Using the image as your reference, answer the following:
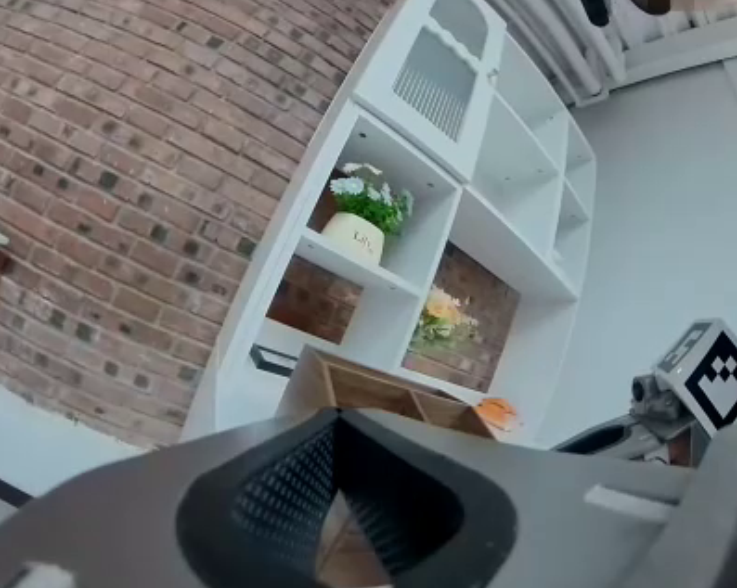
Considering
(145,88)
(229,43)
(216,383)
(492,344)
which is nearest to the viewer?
(216,383)

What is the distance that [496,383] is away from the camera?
1060 millimetres

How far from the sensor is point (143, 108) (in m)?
0.471

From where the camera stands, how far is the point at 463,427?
290 millimetres

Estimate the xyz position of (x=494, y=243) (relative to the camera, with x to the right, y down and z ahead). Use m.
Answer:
(0.370, -0.142, 0.784)

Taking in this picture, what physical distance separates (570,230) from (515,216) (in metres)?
0.312

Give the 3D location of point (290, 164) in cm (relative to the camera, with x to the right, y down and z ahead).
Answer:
(-20.6, -35.1, 68.7)

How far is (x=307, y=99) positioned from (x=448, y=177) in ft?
1.582

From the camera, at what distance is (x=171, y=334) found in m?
0.585

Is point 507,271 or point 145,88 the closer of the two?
point 145,88

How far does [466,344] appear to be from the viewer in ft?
3.619

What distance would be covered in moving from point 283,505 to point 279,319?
68.0 centimetres

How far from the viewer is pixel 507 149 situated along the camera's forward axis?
793mm

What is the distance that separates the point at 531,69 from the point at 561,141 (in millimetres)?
273

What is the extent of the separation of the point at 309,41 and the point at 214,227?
649mm

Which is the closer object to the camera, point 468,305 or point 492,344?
point 468,305

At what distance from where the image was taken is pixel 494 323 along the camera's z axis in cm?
118.2

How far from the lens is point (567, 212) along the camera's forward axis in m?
0.958

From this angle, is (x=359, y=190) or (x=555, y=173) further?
(x=555, y=173)

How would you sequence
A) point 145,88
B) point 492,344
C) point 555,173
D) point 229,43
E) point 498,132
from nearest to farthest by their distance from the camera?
1. point 145,88
2. point 229,43
3. point 498,132
4. point 555,173
5. point 492,344

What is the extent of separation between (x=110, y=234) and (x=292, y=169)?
1.609ft

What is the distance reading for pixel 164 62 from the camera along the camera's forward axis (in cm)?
46.9

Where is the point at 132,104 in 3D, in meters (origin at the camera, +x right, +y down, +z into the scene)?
(-0.569, -0.462, 0.454)
